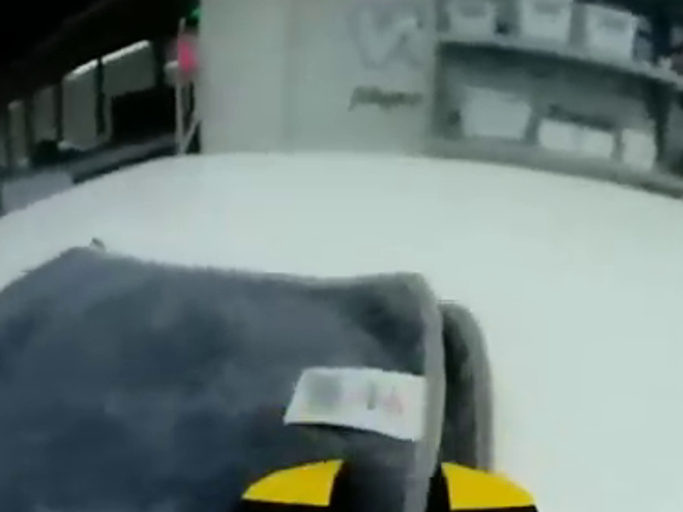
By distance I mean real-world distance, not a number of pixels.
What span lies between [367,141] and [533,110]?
108.1 cm

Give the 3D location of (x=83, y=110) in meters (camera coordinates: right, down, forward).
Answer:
(-2.892, -1.668, 3.428)

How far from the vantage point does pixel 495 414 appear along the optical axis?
0.498 ft

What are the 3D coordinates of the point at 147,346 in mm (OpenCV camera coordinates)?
(-96, 42, 171)

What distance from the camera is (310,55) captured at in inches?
89.95

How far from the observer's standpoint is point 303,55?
2289 millimetres

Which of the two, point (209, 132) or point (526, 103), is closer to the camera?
point (526, 103)

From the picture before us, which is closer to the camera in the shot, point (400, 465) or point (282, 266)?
point (400, 465)

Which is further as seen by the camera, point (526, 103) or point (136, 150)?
point (136, 150)

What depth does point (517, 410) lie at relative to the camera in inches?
6.02

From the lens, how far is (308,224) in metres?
0.395

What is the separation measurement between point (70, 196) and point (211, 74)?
204.5 cm

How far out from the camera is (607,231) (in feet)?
1.266

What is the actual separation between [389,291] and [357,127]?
2.410 m

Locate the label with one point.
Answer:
(354, 399)

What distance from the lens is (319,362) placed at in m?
0.154

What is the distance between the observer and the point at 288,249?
13.16 inches

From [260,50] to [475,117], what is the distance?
1.413 meters
